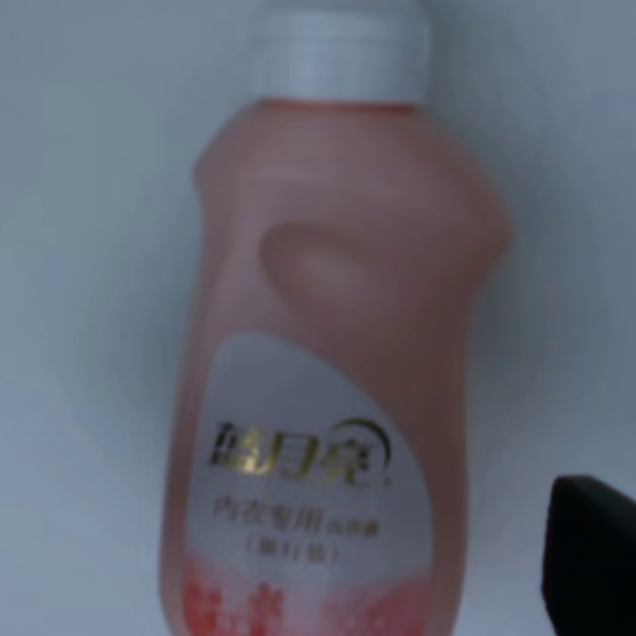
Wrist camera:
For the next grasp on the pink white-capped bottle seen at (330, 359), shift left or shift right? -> Going by the photo, right.
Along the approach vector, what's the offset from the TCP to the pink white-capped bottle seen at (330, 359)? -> 0.02 metres along the approach axis.
